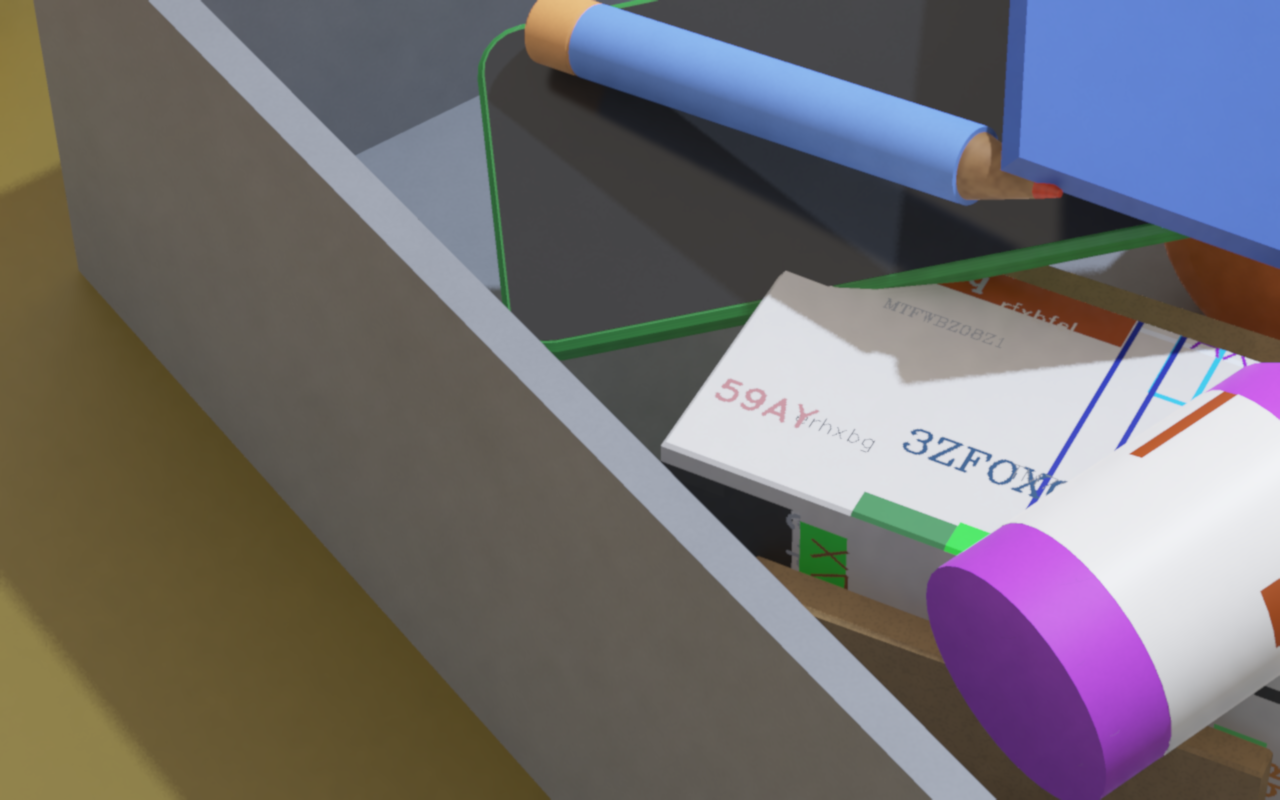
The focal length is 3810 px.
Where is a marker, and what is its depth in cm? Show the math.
Pixel: (776, 101)
Edges: (782, 144), (807, 69)
Size in the image = √((807 - 782)² + (144 - 69)²) = 79 px
Physical size ≈ 1.6 cm
Distance from the camera = focal length × physical size / size in the image = 3810 × 1.6 / 79 = 77.2 cm
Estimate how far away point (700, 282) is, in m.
0.78
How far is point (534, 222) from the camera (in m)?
0.80
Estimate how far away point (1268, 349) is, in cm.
79.5
